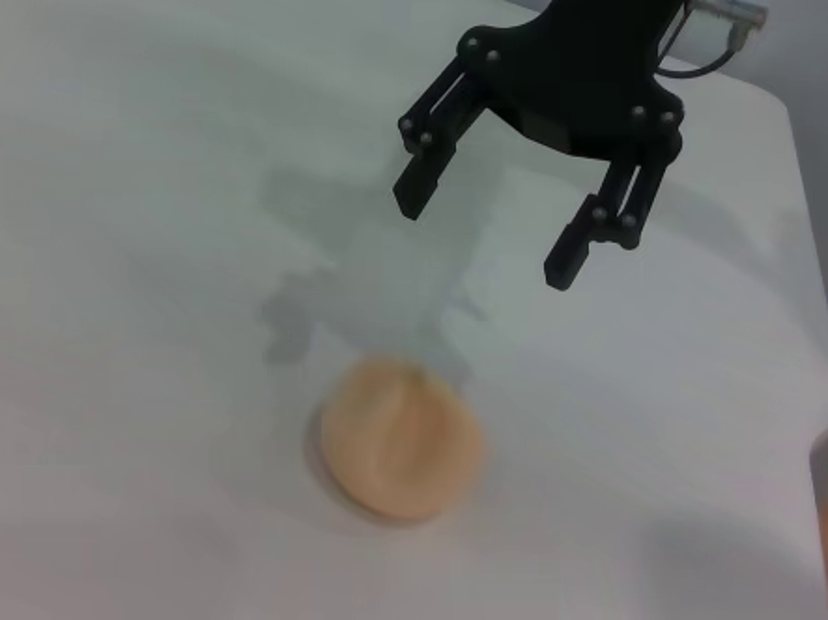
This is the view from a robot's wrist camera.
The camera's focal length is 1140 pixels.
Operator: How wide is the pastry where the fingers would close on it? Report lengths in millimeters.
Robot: 67 mm
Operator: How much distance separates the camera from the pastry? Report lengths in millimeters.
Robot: 455 mm
